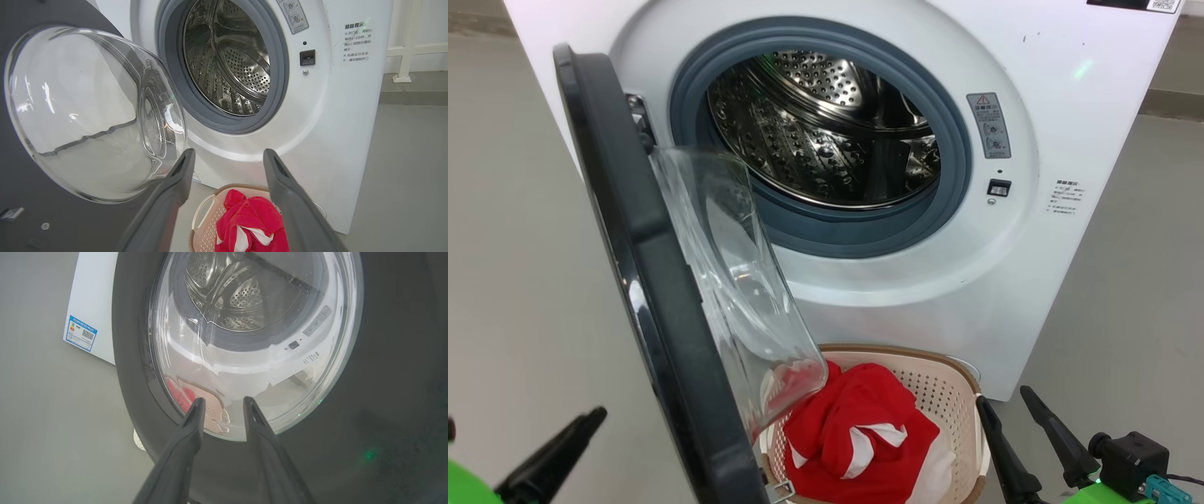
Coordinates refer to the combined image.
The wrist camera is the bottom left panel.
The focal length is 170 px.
### Which is the more faraway one, pixel (x=61, y=485) or pixel (x=110, y=377)? Reply in plain English.
Probably pixel (x=110, y=377).

### Which is the more faraway one, pixel (x=47, y=487) or pixel (x=127, y=451)? Reply in plain English.
Probably pixel (x=127, y=451).

